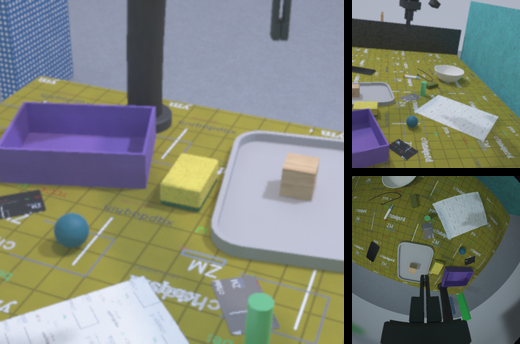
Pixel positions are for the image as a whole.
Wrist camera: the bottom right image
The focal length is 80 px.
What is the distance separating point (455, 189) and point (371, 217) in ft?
1.60

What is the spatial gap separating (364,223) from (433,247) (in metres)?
0.47

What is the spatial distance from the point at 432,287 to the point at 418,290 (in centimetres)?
156.3

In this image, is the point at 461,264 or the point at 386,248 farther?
the point at 461,264

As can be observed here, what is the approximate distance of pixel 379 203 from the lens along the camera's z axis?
242mm

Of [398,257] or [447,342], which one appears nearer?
[447,342]

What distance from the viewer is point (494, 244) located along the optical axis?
0.46m

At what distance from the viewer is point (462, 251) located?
1.366 feet

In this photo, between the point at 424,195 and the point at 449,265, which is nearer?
the point at 424,195

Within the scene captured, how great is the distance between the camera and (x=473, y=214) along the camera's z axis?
0.34 metres

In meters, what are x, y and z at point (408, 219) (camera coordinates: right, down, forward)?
(-0.131, -0.203, 0.327)

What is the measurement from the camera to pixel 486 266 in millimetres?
1820

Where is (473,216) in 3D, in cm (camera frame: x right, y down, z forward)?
(21.9, -24.0, 35.2)

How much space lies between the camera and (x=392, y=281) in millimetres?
1710

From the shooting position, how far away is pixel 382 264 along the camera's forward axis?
442 millimetres

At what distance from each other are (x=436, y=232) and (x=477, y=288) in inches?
106.91

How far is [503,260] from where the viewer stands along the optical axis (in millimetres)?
1842
